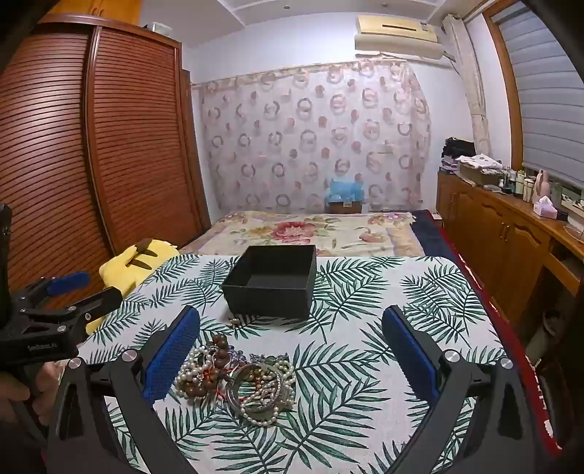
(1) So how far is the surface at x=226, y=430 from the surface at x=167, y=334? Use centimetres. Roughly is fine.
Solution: 18 centimetres
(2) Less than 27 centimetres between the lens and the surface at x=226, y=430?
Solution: yes
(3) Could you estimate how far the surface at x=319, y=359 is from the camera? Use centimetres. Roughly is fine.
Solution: 25 centimetres
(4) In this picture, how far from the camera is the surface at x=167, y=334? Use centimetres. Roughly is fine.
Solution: 8 centimetres
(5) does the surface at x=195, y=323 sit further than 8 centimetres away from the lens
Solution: yes
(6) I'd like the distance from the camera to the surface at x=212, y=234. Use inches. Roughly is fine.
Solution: 52 inches
